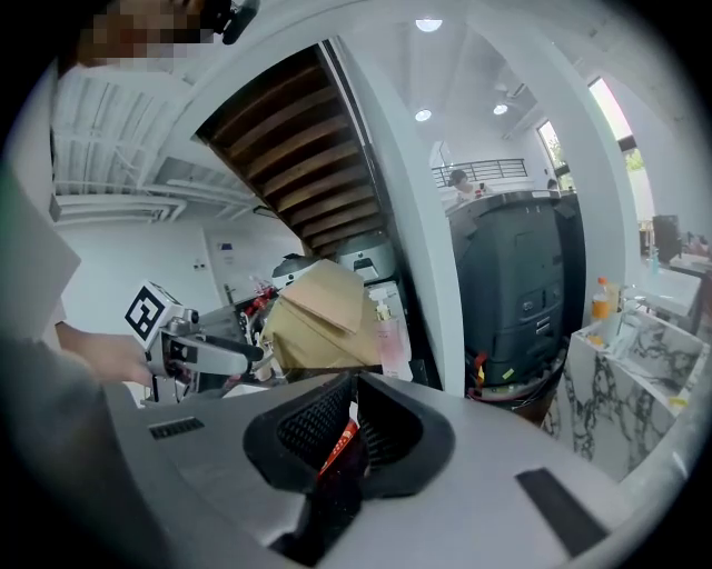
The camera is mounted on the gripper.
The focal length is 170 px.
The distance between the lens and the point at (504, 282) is 59.4 centimeters.
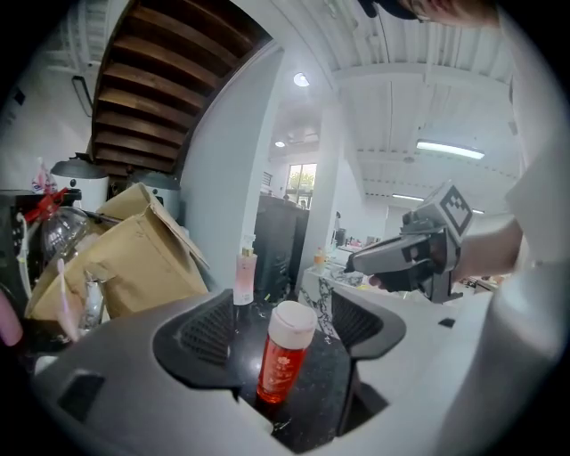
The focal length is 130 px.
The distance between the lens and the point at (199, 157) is 133.4 centimeters.
